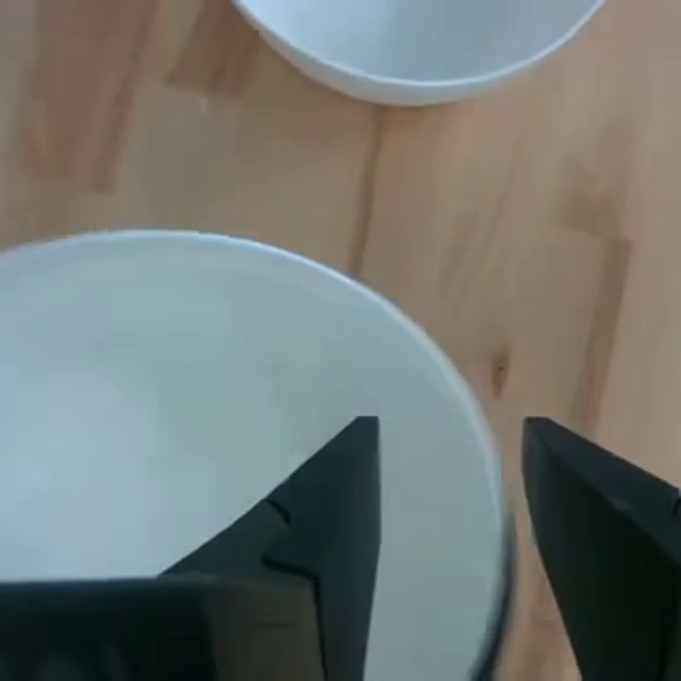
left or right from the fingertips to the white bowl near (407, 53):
left
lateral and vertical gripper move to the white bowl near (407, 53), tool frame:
0.011 m to the left and 0.077 m up
